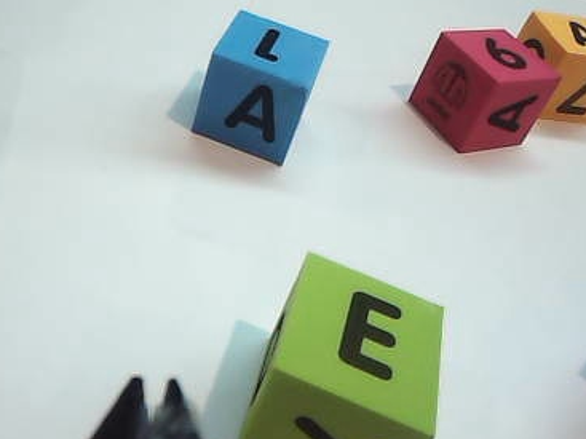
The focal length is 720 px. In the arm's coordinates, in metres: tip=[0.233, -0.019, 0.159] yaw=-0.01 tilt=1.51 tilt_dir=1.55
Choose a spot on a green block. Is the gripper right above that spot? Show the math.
Green block: at (345, 371)
Going straight down, the gripper lands: below the image
Error right in the image ≈ 0.062 m
Error up in the image ≈ 0.082 m
Image right, in the arm's axes = (cos(yaw), sin(yaw)) = (cos(-0.01), sin(-0.01)) = (1.000, -0.010)
Image up, in the arm's axes = (-sin(yaw), cos(yaw)) = (0.010, 1.000)
Move = error right × image right + error up × image up = 0.062 × (1.000, -0.010) + 0.082 × (0.010, 1.000) = (0.063, 0.081) m
Target = tip + move = (0.233, -0.019) + (0.063, 0.081) = (0.296, 0.062) m
Distance to move = √(0.063² + 0.081²) = 0.103 m
Lined up (within 0.02 m)? 0.103 ≥ 0.02, so no
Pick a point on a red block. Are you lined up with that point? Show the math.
Red block: at (484, 91)
Going straight down, the gripper lands: below the image
Error right in the image ≈ 0.167 m
Error up in the image ≈ 0.282 m
Image right, in the arm's axes = (cos(yaw), sin(yaw)) = (cos(-0.01), sin(-0.01)) = (1.000, -0.010)
Image up, in the arm's axes = (-sin(yaw), cos(yaw)) = (0.010, 1.000)
Move = error right × image right + error up × image up = 0.167 × (1.000, -0.010) + 0.282 × (0.010, 1.000) = (0.170, 0.280) m
Target = tip + move = (0.233, -0.019) + (0.170, 0.280) = (0.403, 0.261) m
Distance to move = √(0.170² + 0.280²) = 0.328 m
Lined up (within 0.02 m)? 0.328 ≥ 0.02, so no
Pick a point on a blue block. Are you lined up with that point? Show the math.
Blue block: at (259, 87)
Going straight down, the gripper lands: below the image
Error right in the image ≈ 0.041 m
Error up in the image ≈ 0.239 m
Image right, in the arm's axes = (cos(yaw), sin(yaw)) = (cos(-0.01), sin(-0.01)) = (1.000, -0.010)
Image up, in the arm's axes = (-sin(yaw), cos(yaw)) = (0.010, 1.000)
Move = error right × image right + error up × image up = 0.041 × (1.000, -0.010) + 0.239 × (0.010, 1.000) = (0.043, 0.239) m
Target = tip + move = (0.233, -0.019) + (0.043, 0.239) = (0.276, 0.220) m
Distance to move = √(0.043² + 0.239²) = 0.243 m
Lined up (within 0.02 m)? 0.243 ≥ 0.02, so no
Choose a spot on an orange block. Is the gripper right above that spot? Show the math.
Orange block: at (577, 66)
Going straight down, the gripper lands: below the image
Error right in the image ≈ 0.241 m
Error up in the image ≈ 0.335 m
Image right, in the arm's axes = (cos(yaw), sin(yaw)) = (cos(-0.01), sin(-0.01)) = (1.000, -0.010)
Image up, in the arm's axes = (-sin(yaw), cos(yaw)) = (0.010, 1.000)
Move = error right × image right + error up × image up = 0.241 × (1.000, -0.010) + 0.335 × (0.010, 1.000) = (0.244, 0.333) m
Target = tip + move = (0.233, -0.019) + (0.244, 0.333) = (0.477, 0.314) m
Distance to move = √(0.244² + 0.333²) = 0.413 m
Lined up (within 0.02 m)? 0.413 ≥ 0.02, so no
